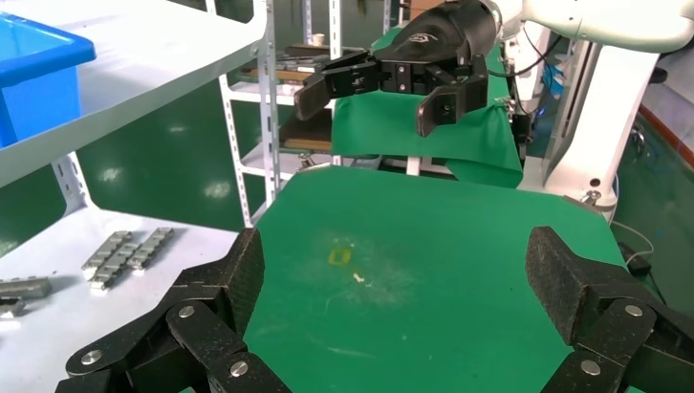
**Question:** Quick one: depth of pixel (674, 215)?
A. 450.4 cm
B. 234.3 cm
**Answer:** B

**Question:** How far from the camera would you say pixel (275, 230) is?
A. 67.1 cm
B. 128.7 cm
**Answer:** A

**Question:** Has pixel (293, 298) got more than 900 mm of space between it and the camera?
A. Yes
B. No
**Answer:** B

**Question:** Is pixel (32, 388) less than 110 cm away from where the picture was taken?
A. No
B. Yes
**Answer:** B

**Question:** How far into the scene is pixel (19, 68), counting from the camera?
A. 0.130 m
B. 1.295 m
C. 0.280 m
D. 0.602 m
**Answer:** C

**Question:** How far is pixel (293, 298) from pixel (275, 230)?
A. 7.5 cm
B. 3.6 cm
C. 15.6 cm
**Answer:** C

